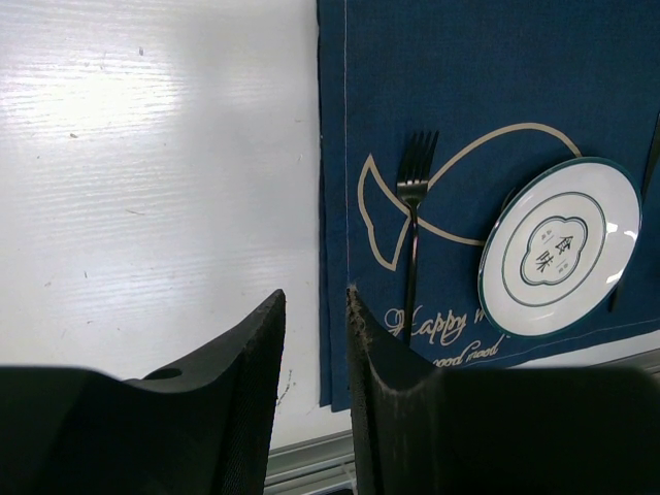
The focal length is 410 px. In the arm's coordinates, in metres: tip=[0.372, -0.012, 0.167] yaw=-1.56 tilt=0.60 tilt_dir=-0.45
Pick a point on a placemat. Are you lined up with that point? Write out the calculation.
Placemat: pixel (485, 83)
Spot straight below the gripper: (259, 201)
Offset right in the picture ≈ 0.169 m
Offset up in the picture ≈ 0.081 m
Picture right, in the arm's axes = (cos(yaw), sin(yaw)) = (cos(-1.56), sin(-1.56)) = (0.011, -1.000)
Picture up, in the arm's axes = (-sin(yaw), cos(yaw)) = (1.000, 0.011)
Move = offset right × picture right + offset up × picture up = 0.169 × (0.011, -1.000) + 0.081 × (1.000, 0.011) = (0.083, -0.168) m
Target = tip + move = (0.372, -0.012) + (0.083, -0.168) = (0.455, -0.180) m
Distance to move = √(0.083² + (-0.168)²) = 0.187 m
Lined up (within 0.02 m)? 0.187 ≥ 0.02, so no
